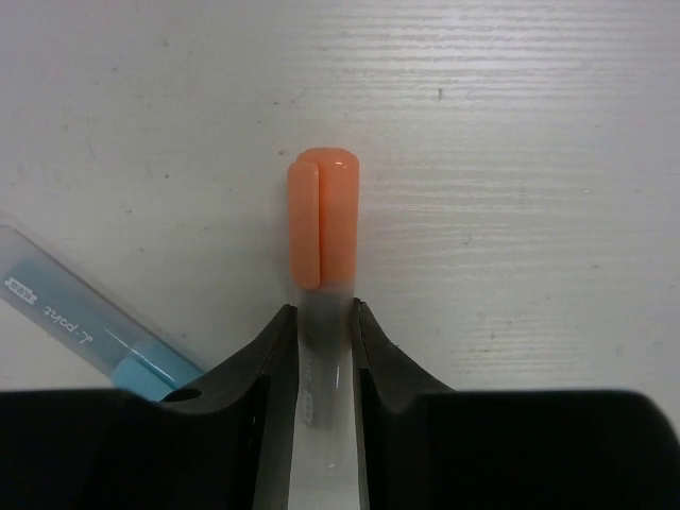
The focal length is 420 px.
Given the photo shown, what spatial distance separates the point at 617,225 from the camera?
0.156m

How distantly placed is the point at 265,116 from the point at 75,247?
0.305 ft

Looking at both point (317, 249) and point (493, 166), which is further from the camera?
point (493, 166)

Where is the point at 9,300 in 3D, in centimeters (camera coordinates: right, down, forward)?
(-14.0, 1.8, 17.4)

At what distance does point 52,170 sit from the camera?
0.162 meters

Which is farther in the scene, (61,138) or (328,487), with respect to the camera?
(328,487)

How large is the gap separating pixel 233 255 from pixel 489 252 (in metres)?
0.099

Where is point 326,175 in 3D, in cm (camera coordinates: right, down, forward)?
(-0.5, -2.5, 12.8)

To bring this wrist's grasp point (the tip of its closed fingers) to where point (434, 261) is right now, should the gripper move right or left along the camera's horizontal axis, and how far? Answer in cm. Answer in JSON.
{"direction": "right", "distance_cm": 4.1}

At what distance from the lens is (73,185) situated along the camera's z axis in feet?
0.533

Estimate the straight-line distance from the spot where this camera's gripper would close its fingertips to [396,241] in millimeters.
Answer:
38

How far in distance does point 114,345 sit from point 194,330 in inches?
1.24

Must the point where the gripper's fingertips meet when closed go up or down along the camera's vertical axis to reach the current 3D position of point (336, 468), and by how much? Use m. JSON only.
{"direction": "down", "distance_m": 0.073}

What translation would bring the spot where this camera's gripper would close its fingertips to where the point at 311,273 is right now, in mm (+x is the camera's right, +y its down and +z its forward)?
(-4, -14, -14)

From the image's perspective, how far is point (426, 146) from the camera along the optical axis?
0.154 m

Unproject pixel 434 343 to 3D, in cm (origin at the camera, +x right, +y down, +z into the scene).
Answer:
(3.7, 3.4, 16.9)

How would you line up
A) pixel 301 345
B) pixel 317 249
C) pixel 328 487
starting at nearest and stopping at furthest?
pixel 317 249 < pixel 301 345 < pixel 328 487

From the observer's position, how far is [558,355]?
0.168m

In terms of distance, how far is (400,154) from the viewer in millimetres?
155

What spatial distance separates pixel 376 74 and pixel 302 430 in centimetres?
14.4

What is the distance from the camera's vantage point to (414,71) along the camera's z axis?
149 mm

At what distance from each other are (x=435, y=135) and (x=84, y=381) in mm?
178

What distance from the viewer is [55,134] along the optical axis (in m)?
0.159

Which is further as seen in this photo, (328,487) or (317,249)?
(328,487)

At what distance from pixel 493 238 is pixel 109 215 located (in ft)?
0.490

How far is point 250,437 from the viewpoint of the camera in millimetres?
72

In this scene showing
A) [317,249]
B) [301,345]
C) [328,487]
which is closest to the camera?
[317,249]
